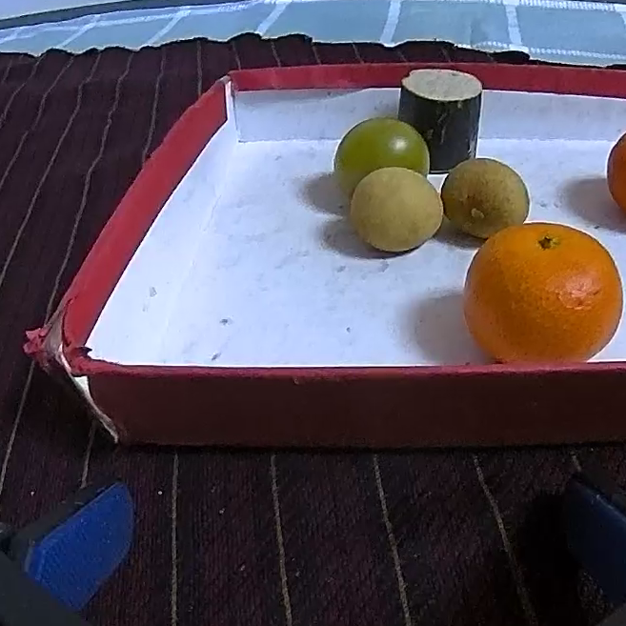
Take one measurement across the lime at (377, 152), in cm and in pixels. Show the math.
Actual span ≈ 3.3 cm
Opposite edges: (335, 165), (422, 139)
Span in pixels = √((422 - 335)² + (165 - 139)²) = 91 px
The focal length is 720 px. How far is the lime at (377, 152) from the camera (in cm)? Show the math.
Distance from the camera = focal length · actual span / span in pixels = 720 · 3.3 / 91 = 26.1 cm
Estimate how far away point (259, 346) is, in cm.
20.3
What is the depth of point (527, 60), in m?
0.392
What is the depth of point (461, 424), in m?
0.161
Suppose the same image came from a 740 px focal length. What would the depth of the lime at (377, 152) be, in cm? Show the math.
Distance from the camera = focal length · actual span / span in pixels = 740 · 3.3 / 91 = 26.8 cm
